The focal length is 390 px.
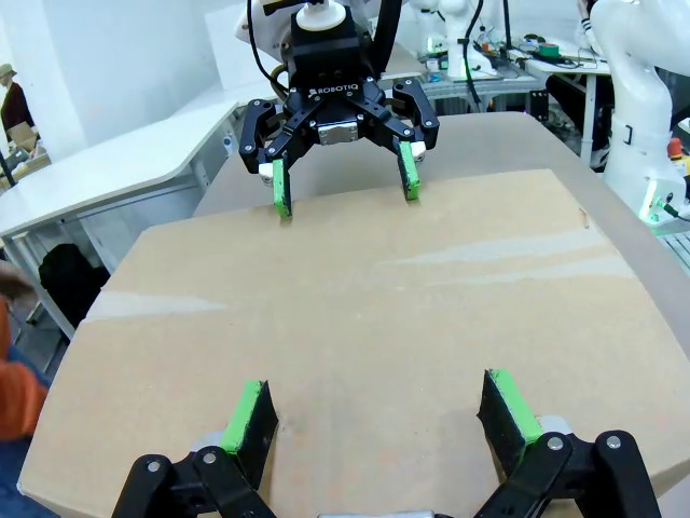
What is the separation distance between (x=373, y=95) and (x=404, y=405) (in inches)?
8.53

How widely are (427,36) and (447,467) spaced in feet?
8.07

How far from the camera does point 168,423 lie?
0.15m

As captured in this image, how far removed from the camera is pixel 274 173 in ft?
0.83

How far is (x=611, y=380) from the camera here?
0.432ft

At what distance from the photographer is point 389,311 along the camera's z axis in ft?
0.62

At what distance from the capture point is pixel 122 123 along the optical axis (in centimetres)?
160.8

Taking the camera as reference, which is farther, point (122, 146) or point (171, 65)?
point (171, 65)

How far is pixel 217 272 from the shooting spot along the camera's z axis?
0.769 ft

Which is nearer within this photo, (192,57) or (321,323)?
(321,323)

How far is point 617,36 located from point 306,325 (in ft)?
2.25

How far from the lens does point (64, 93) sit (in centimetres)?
122.5

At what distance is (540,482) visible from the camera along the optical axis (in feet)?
0.24

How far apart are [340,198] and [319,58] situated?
0.10m

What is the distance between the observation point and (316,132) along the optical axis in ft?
0.85

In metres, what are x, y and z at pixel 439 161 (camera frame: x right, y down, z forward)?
(0.130, -0.176, 0.556)

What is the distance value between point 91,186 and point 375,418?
0.99 meters

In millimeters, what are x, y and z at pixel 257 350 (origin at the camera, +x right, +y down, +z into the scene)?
(-46, 34, 181)

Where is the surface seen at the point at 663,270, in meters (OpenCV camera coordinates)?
(0.323, -0.009, 0.315)

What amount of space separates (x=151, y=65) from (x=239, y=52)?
1.903ft

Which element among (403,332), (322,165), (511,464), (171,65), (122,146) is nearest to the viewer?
(511,464)

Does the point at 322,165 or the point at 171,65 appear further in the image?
the point at 171,65

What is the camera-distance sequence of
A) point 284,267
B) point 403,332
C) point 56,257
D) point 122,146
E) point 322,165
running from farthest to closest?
point 56,257 → point 122,146 → point 322,165 → point 284,267 → point 403,332
